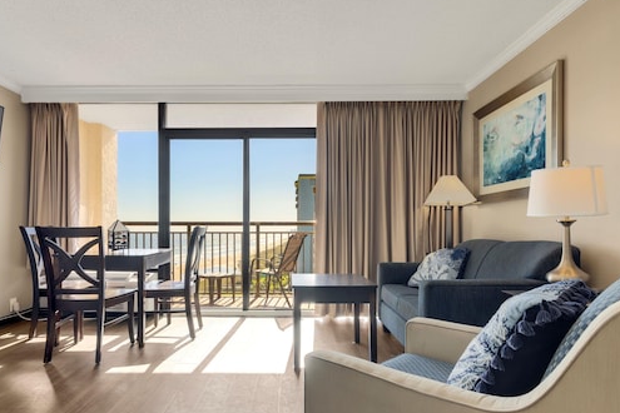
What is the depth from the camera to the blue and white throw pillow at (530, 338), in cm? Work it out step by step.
Opposite edges: (446, 382), (596, 293)
True size across the line of sight ≈ 38.3 cm
Size in the image = √((596 - 446)² + (382 - 293)²) = 174 px
Focal length ≈ 410 px
Depth = focal length × true size / size in the image = 410 × 38.3 / 174 = 90.2 cm
